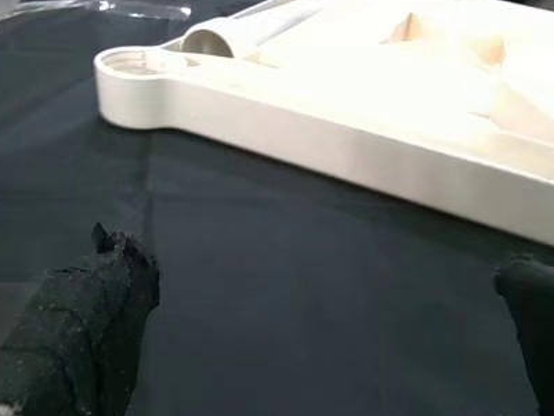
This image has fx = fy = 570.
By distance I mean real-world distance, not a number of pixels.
Operator: How much distance lies between point (409, 184) and point (199, 278), point to point?
Robot: Best guess: 129 mm.
Operator: How much distance lies between point (489, 206) and point (113, 296), point to point?
Robot: Best guess: 245 mm.
Operator: How much distance lies between point (288, 391) and point (384, 415), point to point?
Robot: Best guess: 34 mm.
Operator: Point (199, 278) and point (288, 391): which is further from the camera?
Robot: Point (199, 278) is the more distant one.
Operator: Point (409, 184) closer than 700 mm to the lens? (yes/no)
Robot: yes
Operator: What distance is point (489, 206) from the camera at?
Robot: Its depth is about 287 mm.
Operator: How far does point (113, 296) lie from the point of view of this shot?
Robot: About 81 mm.
